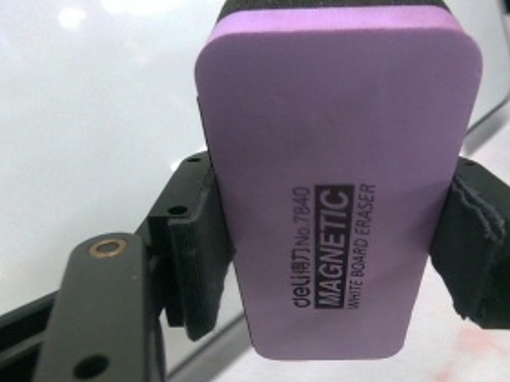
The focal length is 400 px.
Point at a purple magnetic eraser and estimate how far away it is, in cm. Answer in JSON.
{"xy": [337, 86], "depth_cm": 7.9}
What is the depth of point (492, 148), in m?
0.335
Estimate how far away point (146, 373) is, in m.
0.052
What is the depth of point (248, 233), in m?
0.102
